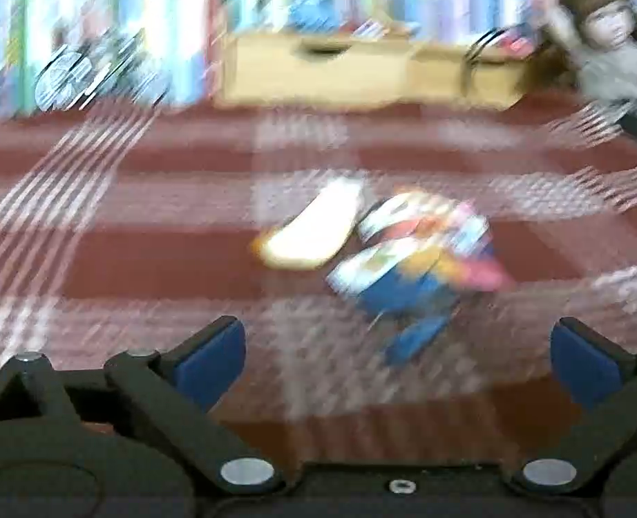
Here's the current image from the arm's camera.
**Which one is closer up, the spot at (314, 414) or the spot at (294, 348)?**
the spot at (314, 414)

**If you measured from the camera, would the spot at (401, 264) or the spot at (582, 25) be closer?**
the spot at (401, 264)

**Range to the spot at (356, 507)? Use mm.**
56 mm

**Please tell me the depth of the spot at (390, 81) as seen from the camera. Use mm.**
659 mm

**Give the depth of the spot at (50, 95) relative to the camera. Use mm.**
585 mm

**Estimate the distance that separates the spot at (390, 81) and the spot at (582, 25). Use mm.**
272 mm

